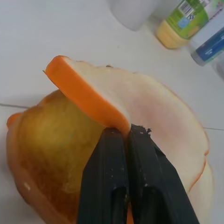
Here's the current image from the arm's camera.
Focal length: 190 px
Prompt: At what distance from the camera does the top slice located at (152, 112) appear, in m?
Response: 0.142 m

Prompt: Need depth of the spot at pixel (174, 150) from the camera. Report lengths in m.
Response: 0.133 m

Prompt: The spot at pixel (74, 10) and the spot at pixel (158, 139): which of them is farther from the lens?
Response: the spot at pixel (74, 10)

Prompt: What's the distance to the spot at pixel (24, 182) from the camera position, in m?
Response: 0.099 m

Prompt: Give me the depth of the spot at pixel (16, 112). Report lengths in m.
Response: 0.144 m

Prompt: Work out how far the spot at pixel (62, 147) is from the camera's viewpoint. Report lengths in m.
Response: 0.113 m

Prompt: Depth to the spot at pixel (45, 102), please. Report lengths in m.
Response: 0.128 m

